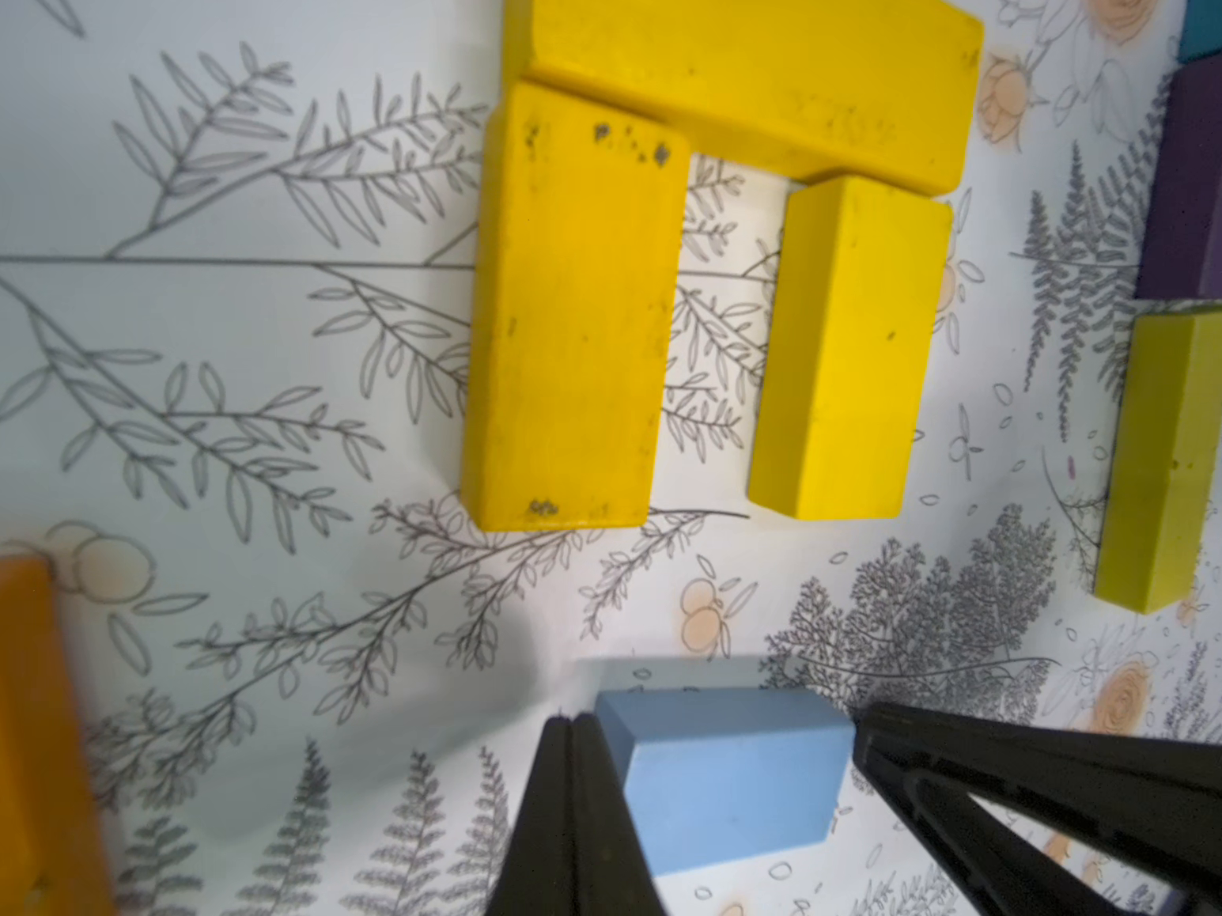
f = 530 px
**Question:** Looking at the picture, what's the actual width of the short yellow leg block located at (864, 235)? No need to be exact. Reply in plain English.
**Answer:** About 3 centimetres, judging by the image.

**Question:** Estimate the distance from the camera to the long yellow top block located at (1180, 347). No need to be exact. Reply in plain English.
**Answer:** About 16 centimetres.

